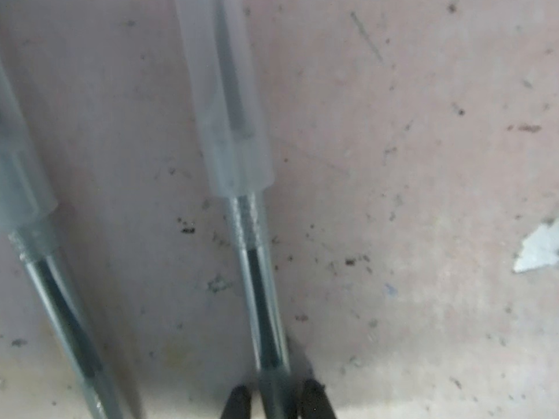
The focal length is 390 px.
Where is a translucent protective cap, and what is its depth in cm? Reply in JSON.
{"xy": [208, 63], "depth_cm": 7.1}
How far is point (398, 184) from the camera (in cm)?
7.9
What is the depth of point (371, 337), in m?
0.088
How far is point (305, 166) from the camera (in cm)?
7.8
